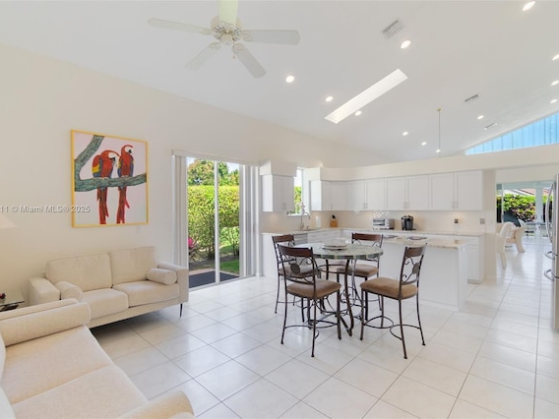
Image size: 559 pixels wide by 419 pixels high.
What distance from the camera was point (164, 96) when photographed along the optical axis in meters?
4.46

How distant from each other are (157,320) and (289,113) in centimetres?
438

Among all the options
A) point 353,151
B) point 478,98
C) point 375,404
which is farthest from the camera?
point 353,151

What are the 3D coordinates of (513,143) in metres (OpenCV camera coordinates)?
(9.02, -2.57, 11.15)

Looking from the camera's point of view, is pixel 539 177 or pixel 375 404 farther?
pixel 539 177

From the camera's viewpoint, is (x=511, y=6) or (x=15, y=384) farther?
(x=511, y=6)

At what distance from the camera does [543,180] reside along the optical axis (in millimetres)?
10217

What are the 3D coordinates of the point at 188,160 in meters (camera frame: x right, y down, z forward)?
(-1.59, -0.85, 5.01)

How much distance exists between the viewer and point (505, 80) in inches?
235

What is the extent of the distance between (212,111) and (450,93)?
502 centimetres

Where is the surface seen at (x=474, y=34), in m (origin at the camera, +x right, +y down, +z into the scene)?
(2.91, -2.60, 4.30)

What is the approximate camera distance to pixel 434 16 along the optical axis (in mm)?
3830

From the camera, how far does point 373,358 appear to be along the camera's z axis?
8.84 feet

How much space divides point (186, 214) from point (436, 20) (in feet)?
15.2

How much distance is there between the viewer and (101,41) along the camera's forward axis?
131 inches

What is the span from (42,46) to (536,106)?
1118cm

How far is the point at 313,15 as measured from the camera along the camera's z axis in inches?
136

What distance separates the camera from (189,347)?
9.66 feet

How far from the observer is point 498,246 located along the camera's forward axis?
22.0 feet

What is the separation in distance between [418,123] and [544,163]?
3092 mm

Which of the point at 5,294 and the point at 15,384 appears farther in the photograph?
the point at 5,294

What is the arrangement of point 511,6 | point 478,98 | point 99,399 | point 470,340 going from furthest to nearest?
point 478,98 > point 511,6 > point 470,340 > point 99,399

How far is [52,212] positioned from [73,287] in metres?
1.17
